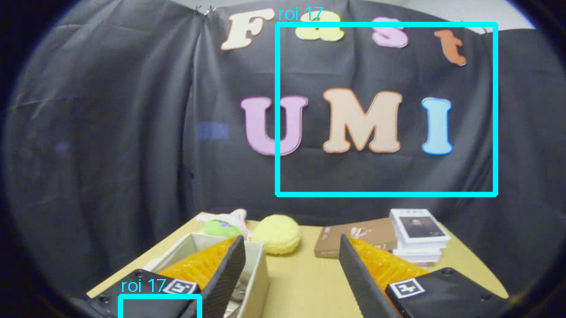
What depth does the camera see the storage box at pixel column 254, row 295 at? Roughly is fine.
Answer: 11 inches
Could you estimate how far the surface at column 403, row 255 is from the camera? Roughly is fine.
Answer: 17 inches
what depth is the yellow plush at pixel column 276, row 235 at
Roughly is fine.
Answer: 23 inches
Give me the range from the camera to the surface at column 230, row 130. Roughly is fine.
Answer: 38 inches
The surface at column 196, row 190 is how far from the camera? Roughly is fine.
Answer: 38 inches
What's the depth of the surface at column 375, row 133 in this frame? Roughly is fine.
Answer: 33 inches
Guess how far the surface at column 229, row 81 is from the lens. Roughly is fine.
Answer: 38 inches
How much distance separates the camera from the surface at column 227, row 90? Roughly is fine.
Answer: 38 inches
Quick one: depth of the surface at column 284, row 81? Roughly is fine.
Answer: 35 inches
